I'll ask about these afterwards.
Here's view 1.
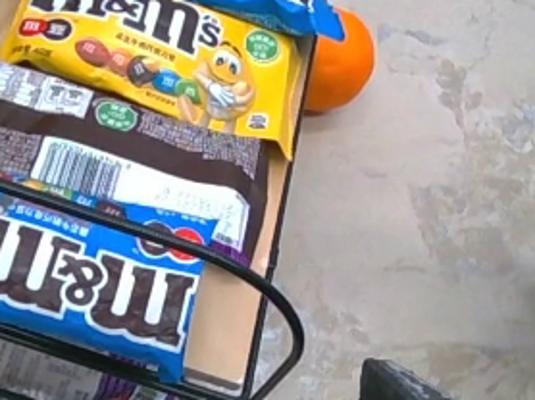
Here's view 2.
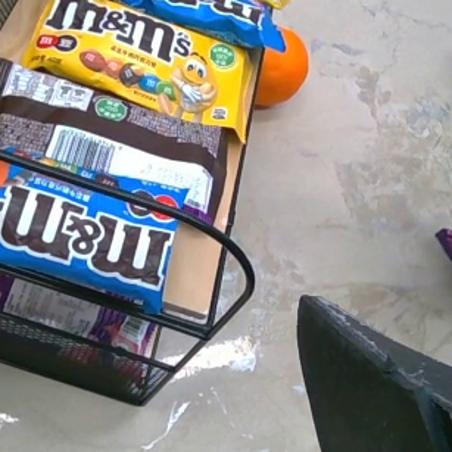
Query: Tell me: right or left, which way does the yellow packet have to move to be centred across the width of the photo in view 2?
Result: right
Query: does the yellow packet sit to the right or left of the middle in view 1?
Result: left
